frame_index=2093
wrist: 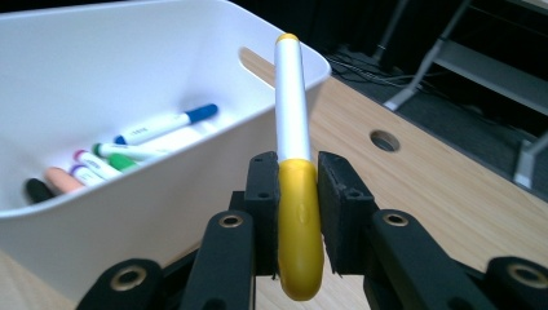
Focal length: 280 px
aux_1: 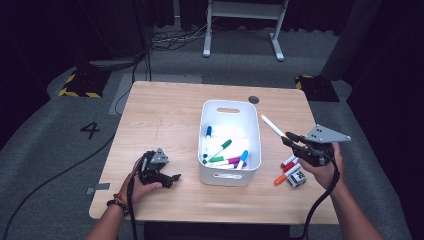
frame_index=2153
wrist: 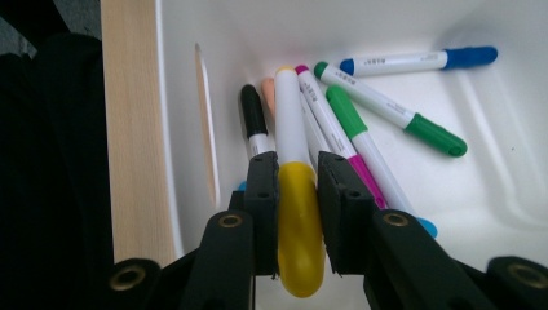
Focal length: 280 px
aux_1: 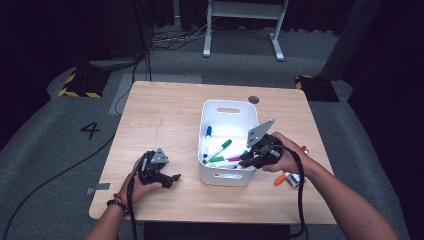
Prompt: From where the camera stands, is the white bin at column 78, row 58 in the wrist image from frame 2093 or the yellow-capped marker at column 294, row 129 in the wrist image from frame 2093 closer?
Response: yellow-capped marker

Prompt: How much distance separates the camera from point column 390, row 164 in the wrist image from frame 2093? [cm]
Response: 39.8

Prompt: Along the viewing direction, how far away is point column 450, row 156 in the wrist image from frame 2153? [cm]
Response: 23.0

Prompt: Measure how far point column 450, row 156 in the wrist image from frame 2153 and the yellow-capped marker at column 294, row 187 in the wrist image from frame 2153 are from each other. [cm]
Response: 19.3

